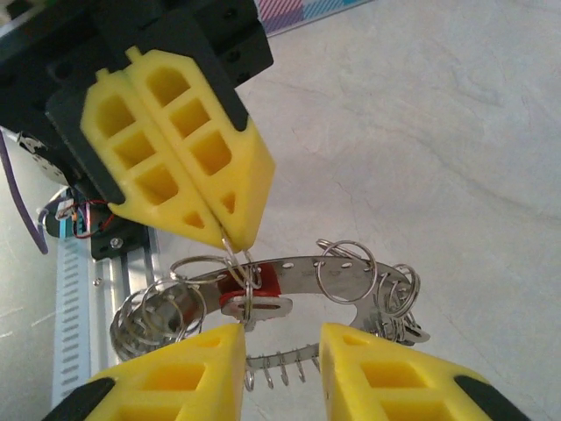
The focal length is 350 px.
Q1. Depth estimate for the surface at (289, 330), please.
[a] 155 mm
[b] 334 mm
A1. b

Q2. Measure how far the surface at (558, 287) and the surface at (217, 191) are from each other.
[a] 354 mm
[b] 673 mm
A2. a

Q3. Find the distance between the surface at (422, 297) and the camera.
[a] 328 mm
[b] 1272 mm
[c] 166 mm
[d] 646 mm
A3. a

